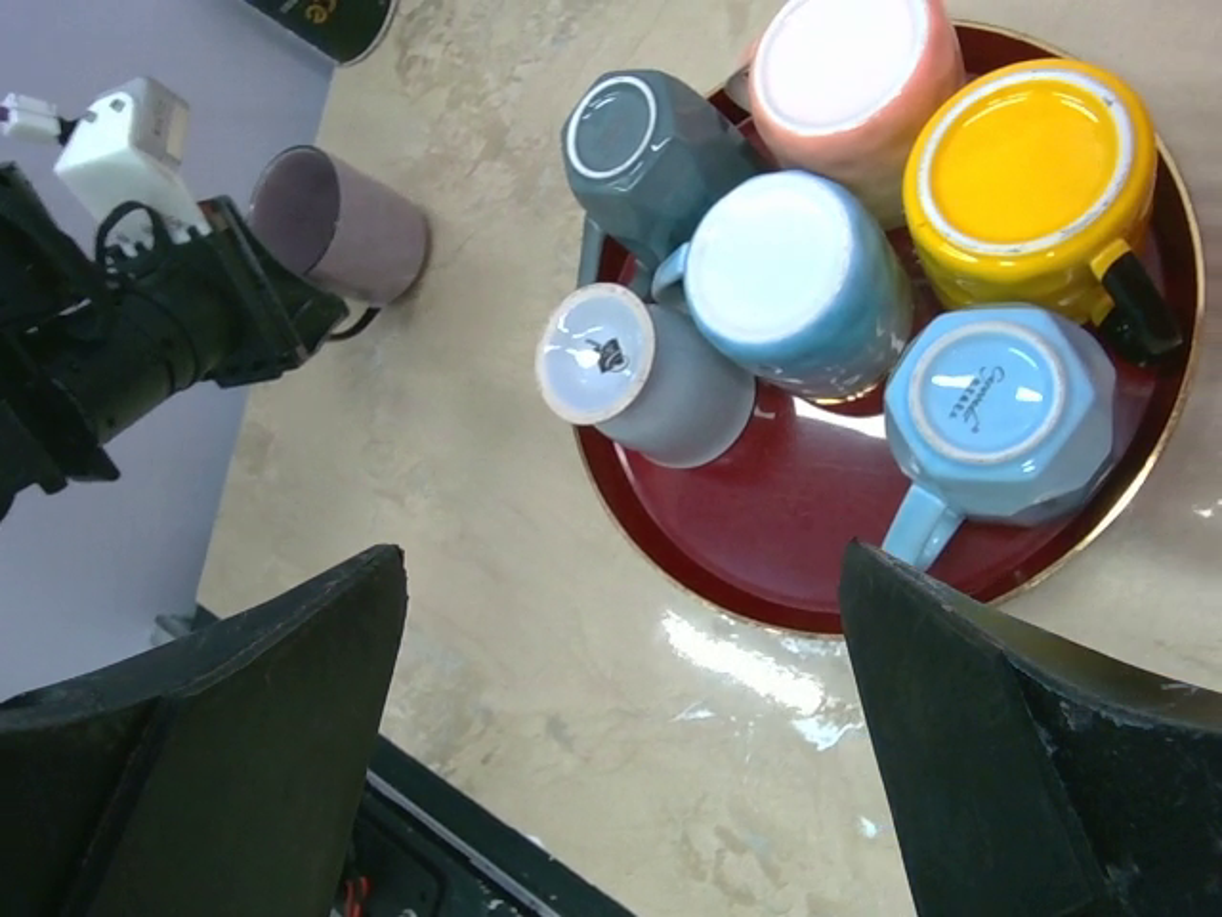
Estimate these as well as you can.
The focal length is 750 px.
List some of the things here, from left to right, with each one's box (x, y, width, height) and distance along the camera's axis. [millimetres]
1. dark gray mug: [559, 71, 209, 200]; 321 mm
2. red round tray: [577, 23, 626, 611]; 396 mm
3. light blue mug: [651, 170, 262, 233]; 305 mm
4. pink mug: [748, 0, 216, 229]; 300 mm
5. light blue mug: [882, 304, 233, 265]; 241 mm
6. yellow mug: [903, 59, 279, 302]; 264 mm

